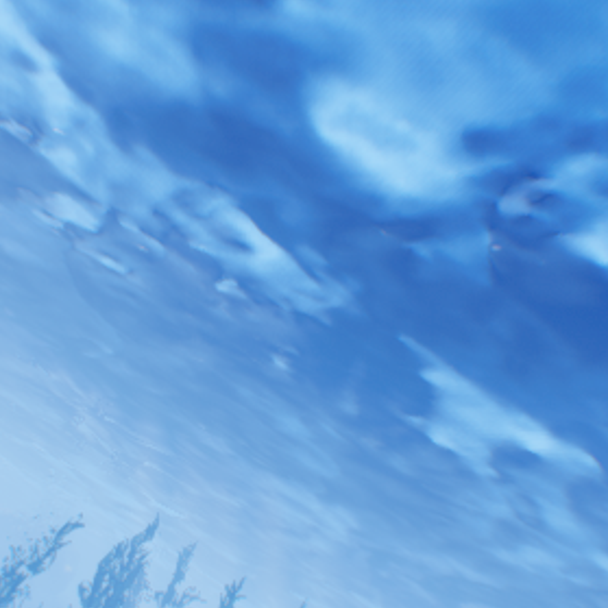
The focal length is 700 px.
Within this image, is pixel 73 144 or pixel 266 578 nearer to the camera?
pixel 73 144

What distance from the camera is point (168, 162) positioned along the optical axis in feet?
41.8

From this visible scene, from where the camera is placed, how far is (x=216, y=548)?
3759 centimetres

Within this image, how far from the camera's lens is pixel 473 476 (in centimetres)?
1641

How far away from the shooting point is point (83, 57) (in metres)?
11.7

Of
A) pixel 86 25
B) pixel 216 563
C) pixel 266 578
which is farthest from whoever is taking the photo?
pixel 216 563

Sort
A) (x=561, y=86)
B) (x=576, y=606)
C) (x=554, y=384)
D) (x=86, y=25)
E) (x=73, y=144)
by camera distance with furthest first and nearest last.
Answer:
1. (x=576, y=606)
2. (x=73, y=144)
3. (x=554, y=384)
4. (x=86, y=25)
5. (x=561, y=86)

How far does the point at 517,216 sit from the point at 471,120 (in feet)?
5.06

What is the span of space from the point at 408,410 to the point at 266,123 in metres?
7.26

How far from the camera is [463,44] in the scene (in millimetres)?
8801

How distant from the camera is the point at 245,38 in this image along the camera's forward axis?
1003cm

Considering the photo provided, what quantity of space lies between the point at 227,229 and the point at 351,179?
126 inches

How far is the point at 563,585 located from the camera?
61.6 feet

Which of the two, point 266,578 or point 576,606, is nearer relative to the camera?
point 576,606

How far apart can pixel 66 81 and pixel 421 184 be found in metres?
6.30

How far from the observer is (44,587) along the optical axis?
4272 centimetres

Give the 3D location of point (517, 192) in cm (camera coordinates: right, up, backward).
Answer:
(263, 129, -996)

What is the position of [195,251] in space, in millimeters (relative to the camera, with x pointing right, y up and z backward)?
(-2291, 990, -14586)

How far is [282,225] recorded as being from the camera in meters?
12.6

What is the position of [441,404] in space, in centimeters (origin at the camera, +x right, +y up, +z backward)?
(271, -214, -1469)

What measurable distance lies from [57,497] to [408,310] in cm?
4928

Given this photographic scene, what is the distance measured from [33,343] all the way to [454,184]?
18.6 meters

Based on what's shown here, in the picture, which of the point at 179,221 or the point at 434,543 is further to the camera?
the point at 434,543
